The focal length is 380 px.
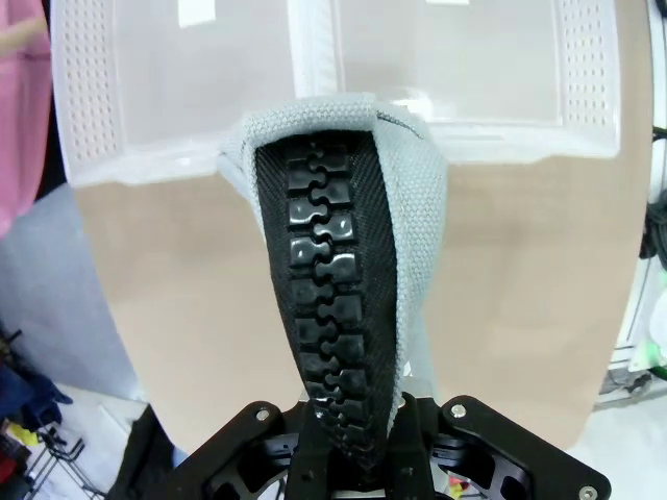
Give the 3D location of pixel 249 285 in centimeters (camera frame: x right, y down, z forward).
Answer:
(-8.4, 2.9, 36.4)

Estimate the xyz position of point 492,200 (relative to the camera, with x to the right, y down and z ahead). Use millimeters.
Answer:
(135, -48, 303)

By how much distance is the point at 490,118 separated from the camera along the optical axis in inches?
10.74

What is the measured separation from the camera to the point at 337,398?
75mm

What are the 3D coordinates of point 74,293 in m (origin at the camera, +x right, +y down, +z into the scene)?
(-1.312, 0.185, 1.586)

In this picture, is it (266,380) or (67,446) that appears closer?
(266,380)

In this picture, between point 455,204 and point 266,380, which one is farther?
point 266,380

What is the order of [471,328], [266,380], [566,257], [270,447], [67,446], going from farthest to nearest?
1. [67,446]
2. [266,380]
3. [471,328]
4. [566,257]
5. [270,447]

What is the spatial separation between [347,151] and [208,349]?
1.266 ft

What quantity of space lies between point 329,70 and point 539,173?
194mm

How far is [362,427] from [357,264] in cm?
3.7

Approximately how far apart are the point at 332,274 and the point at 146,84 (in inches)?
12.71

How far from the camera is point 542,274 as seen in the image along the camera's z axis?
32.3 cm

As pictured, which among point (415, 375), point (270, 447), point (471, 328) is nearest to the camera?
point (270, 447)

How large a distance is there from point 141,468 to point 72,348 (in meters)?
0.900

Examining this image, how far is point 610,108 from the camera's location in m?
0.198

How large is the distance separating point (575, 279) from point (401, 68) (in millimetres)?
256

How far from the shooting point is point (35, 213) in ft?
4.689

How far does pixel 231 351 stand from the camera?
0.400m

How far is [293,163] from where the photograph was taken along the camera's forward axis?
0.227 ft

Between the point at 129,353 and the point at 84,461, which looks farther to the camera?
the point at 84,461

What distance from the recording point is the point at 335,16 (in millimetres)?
256

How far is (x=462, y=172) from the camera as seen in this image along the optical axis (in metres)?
0.297
